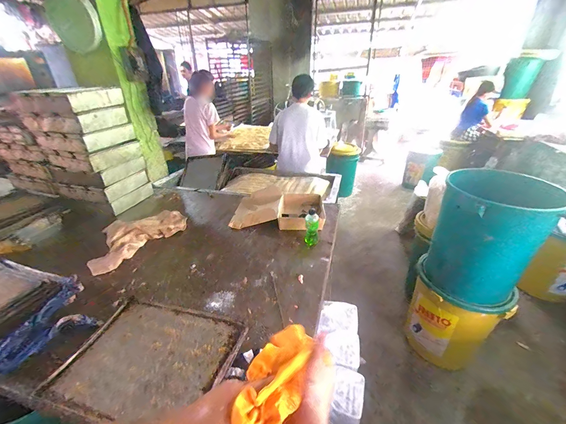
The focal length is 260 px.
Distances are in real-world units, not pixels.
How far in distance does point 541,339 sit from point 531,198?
4.771ft

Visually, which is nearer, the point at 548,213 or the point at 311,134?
the point at 548,213

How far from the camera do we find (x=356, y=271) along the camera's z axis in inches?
97.08

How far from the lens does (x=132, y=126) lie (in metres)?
1.568

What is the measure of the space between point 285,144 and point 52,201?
63.82 inches

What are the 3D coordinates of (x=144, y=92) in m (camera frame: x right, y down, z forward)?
(-0.866, -0.746, 1.614)

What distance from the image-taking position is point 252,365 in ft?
1.439

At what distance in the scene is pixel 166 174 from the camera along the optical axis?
2.055 metres

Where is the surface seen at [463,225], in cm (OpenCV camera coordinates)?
(90.2, 6.5, 129.4)

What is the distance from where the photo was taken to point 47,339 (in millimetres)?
807

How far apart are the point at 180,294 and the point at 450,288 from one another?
130.5cm

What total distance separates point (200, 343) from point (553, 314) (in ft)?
8.049

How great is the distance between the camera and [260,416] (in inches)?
14.57

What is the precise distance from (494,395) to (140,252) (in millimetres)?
1782

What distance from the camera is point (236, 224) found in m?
1.313

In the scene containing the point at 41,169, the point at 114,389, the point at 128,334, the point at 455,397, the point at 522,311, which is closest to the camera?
the point at 114,389

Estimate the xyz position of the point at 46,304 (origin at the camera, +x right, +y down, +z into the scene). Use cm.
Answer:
(-82.3, 32.4, 90.1)

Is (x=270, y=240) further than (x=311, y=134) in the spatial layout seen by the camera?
No

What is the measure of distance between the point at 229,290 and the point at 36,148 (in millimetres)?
1610

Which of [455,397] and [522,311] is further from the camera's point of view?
[522,311]

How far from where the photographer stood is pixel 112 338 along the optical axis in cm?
79.5

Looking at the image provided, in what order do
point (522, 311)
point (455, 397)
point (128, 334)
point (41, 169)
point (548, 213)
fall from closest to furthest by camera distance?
point (128, 334) → point (548, 213) → point (455, 397) → point (41, 169) → point (522, 311)

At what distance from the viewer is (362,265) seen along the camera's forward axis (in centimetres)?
249.9
